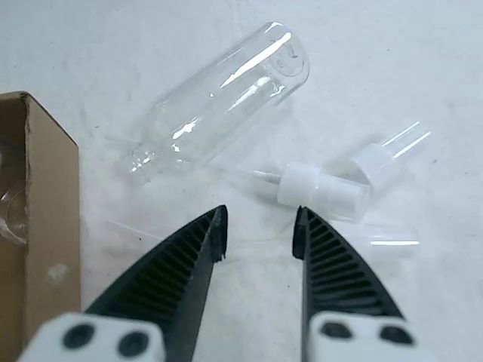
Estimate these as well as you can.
the bottle at (x=195, y=121) size along longest axis: 142mm.
far object the bottle at (x=195, y=121) vs the brown cardboard box: The bottle.
dist the brown cardboard box at (x=39, y=271) to the bottle at (x=195, y=121): 117mm.
